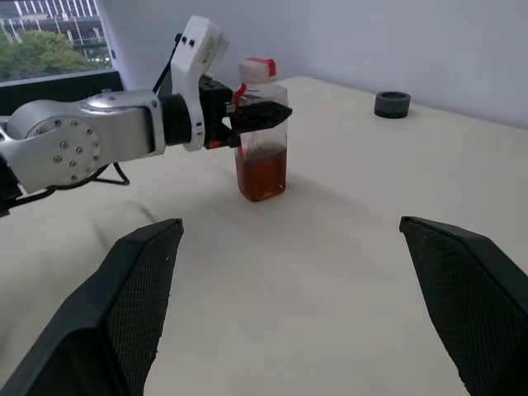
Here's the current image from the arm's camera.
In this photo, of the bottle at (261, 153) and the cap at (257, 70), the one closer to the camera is the cap.
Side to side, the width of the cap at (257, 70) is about 2.6 cm.
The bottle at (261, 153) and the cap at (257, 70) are 9.1 cm apart.
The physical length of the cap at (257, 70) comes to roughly 3.7 cm.
